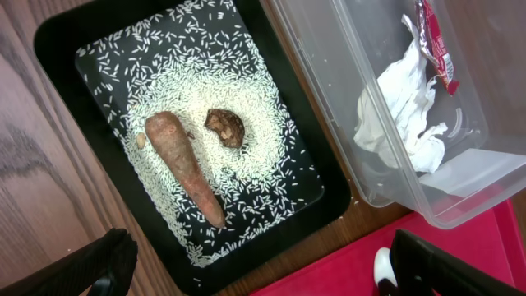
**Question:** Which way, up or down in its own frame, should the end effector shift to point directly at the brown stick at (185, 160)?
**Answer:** down

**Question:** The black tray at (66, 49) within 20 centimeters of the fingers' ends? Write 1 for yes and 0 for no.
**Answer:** 0

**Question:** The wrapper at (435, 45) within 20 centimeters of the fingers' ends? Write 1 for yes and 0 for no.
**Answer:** 0

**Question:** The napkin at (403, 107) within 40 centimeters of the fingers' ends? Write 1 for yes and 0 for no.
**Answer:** 1

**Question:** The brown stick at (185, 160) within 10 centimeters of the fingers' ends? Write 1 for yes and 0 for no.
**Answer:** 0

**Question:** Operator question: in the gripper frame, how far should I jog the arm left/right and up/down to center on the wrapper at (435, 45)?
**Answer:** right: 18.4 centimeters; up: 4.7 centimeters

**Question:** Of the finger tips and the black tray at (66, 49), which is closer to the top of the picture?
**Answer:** the black tray at (66, 49)

